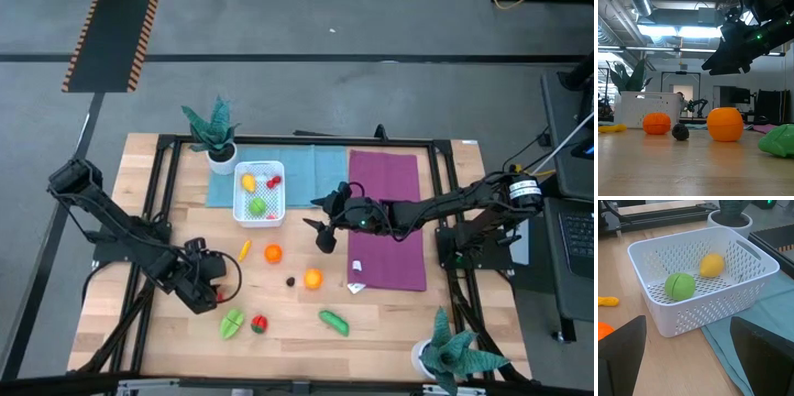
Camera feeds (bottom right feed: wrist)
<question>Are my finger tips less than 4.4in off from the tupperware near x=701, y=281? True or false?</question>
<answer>false</answer>
